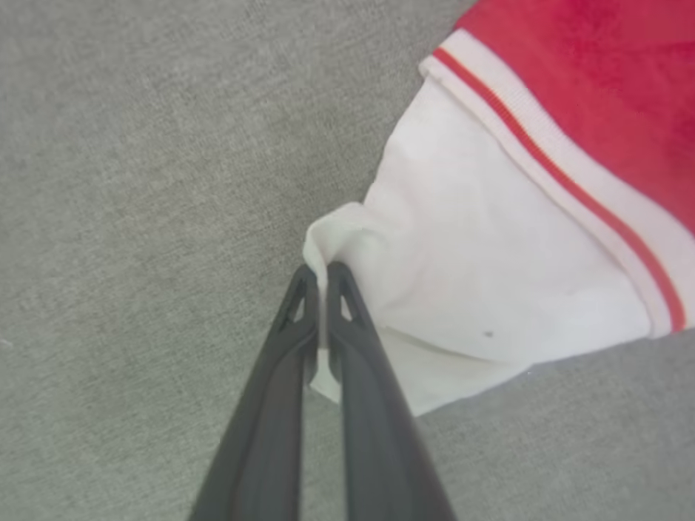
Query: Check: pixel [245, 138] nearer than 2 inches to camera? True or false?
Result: false
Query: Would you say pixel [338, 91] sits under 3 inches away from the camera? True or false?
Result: false
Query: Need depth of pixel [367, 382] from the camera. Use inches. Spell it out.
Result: three inches
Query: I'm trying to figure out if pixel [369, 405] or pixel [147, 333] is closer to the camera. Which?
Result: pixel [369, 405]
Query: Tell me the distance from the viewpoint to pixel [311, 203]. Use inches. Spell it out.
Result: five inches
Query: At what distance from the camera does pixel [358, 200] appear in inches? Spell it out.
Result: five inches
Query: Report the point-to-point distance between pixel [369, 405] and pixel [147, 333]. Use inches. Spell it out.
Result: four inches
